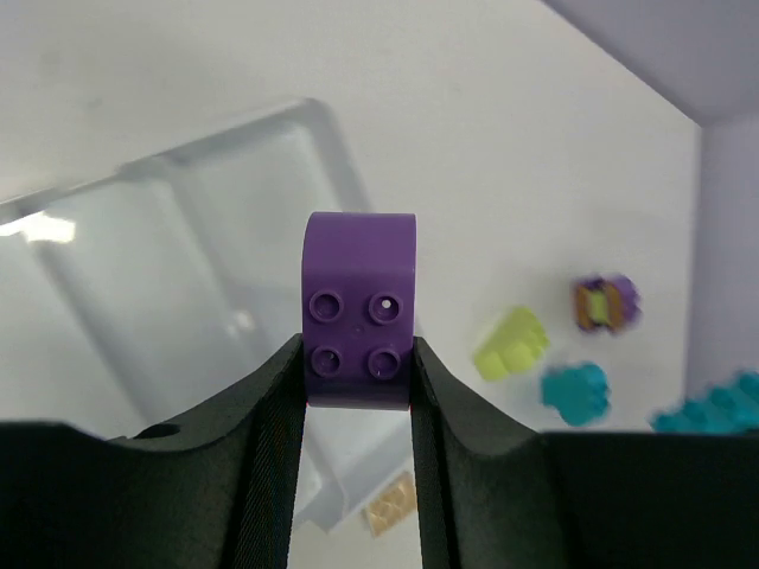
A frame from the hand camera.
Which side of the purple lego at (359, 255), left or right in the image, would need padding to protect it from a sideways knock against the lime-green lego at (512, 350)? Answer in JSON.
Answer: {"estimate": "right"}
Which way should the lime-green lego at (512, 350) slide to get closer to the centre of the photo, right or left? Answer in JSON.
Answer: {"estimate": "left"}
Would the lime-green lego at (512, 350) lead if the lime-green lego at (512, 350) and the purple lego at (359, 255) got reeled in toward the camera together? Answer in JSON.
Answer: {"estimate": "no"}
